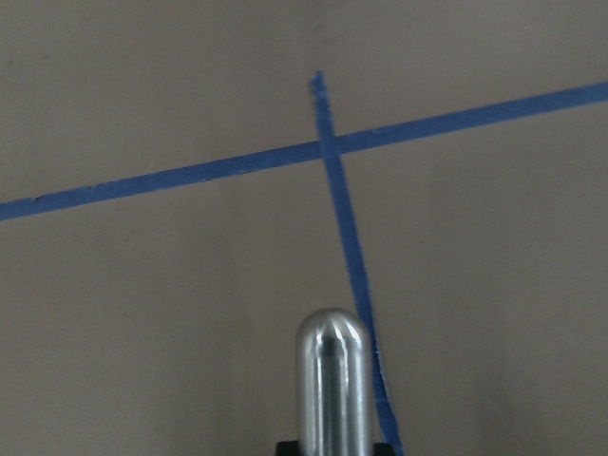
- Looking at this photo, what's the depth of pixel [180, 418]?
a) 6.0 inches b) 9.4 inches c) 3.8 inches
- b
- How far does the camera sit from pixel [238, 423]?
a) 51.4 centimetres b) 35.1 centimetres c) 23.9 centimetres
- c
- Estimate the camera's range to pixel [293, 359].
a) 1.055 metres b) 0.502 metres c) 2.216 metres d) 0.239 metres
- d
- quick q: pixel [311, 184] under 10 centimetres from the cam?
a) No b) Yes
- a
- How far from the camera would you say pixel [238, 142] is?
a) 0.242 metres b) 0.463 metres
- a
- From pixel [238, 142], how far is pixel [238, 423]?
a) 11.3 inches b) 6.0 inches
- b
